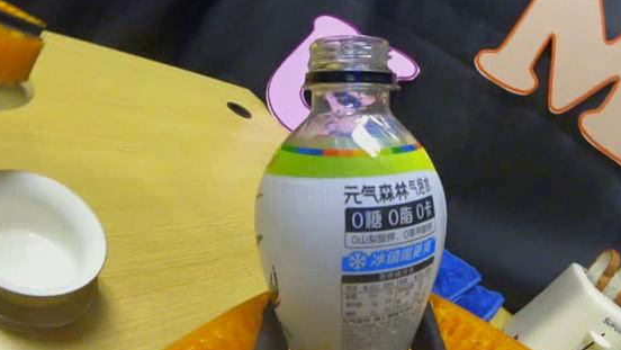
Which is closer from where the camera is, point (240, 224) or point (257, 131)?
point (240, 224)

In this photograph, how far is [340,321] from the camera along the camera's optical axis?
3.95 inches

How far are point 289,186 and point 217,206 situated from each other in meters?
0.33

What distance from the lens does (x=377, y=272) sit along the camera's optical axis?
92 mm

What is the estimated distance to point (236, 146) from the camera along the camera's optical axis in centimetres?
59.9

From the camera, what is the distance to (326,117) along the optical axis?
109 millimetres

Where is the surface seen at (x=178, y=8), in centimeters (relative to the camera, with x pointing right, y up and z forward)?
(-37.9, 50.0, 84.3)

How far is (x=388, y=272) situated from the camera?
3.62 inches

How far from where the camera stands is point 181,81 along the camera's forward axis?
72.0 cm

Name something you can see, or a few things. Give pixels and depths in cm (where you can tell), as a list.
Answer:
- white teacup (25, 257)
- uncapped water bottle (350, 257)
- white plug-like block (578, 319): 30.0 cm

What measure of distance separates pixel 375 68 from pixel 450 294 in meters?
0.45

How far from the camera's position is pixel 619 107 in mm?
449

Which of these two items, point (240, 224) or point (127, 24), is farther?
point (127, 24)

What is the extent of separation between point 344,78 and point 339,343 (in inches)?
3.78

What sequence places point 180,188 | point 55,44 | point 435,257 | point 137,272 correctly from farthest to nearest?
point 55,44
point 180,188
point 137,272
point 435,257

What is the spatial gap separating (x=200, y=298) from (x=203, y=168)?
0.788 feet

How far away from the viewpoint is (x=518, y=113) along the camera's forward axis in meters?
0.57

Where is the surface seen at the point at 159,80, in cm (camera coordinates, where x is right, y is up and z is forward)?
(-30.4, 20.2, 64.5)
